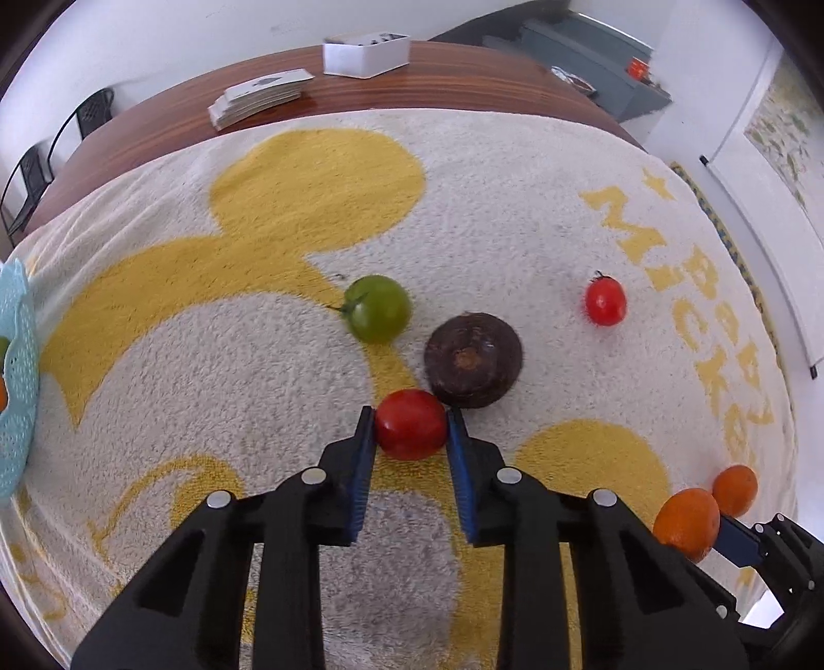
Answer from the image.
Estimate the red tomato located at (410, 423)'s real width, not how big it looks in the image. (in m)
~0.026 m.
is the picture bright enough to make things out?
yes, it's well lit and the objects on the table are easy to see.
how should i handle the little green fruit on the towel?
grip it gently so it doesn't squash
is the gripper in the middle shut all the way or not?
no, its fingers are partly open, with a round red fruit between them.
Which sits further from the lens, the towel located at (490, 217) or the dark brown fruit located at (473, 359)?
The towel.
